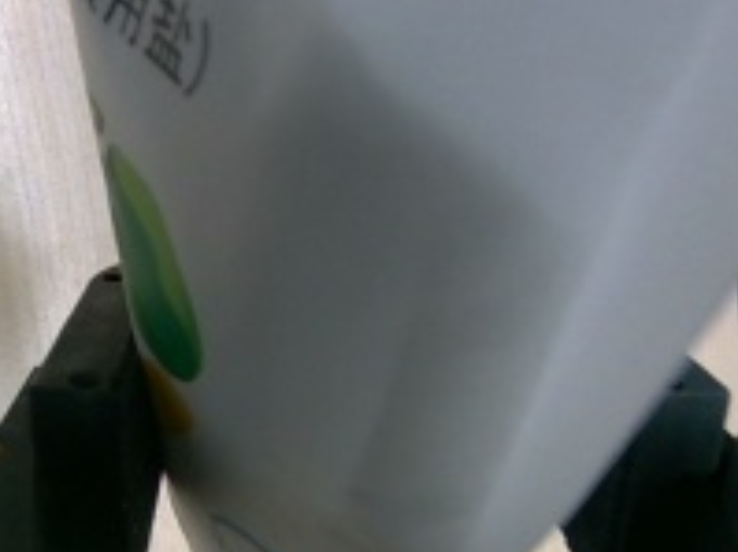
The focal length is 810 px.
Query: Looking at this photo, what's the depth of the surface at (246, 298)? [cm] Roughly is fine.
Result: 6cm
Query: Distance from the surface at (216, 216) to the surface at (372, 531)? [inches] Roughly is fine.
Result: 1in
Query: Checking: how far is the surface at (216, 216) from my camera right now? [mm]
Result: 60mm
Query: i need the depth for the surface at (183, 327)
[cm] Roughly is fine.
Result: 7cm
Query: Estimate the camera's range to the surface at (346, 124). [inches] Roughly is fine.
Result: 2in
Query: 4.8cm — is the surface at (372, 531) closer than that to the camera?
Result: no
